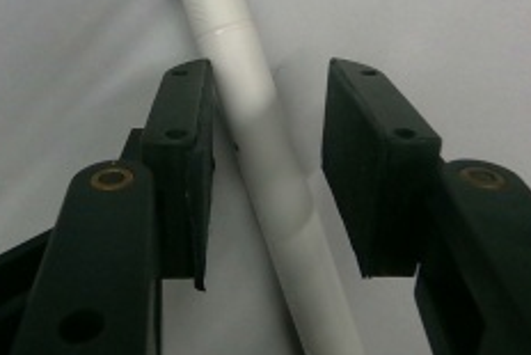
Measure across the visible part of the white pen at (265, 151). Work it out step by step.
Actual size ~ 1.2 cm
Edge pixels: (238, 161), (292, 142)
Apparent size = sqrt((292 - 238)**2 + (161 - 142)**2) = 57 px
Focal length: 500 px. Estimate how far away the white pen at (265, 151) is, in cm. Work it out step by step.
Depth = focal length * actual size / apparent size = 500 * 1.2 / 57 = 10.5 cm
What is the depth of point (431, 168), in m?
0.074
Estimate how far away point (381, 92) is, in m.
0.085
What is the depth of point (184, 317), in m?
0.113
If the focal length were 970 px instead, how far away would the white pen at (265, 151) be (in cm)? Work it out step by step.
Depth = focal length * actual size / apparent size = 970 * 1.2 / 57 = 20.4 cm
